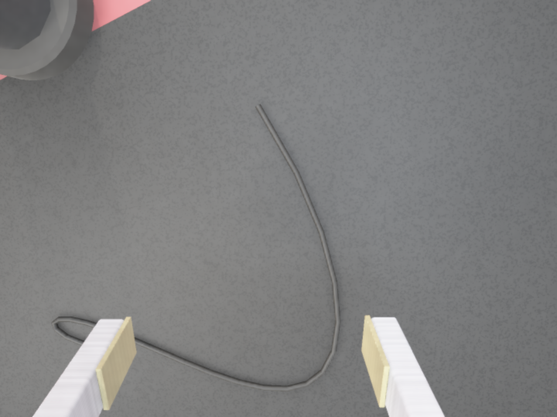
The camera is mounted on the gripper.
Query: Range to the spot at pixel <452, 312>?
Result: 0.251 meters
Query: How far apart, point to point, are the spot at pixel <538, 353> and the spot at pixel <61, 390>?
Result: 0.276 meters
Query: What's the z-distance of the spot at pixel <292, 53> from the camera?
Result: 0.234 meters
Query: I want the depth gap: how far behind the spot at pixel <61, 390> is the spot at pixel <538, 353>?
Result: 0.131 meters
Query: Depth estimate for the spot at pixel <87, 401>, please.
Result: 0.122 meters
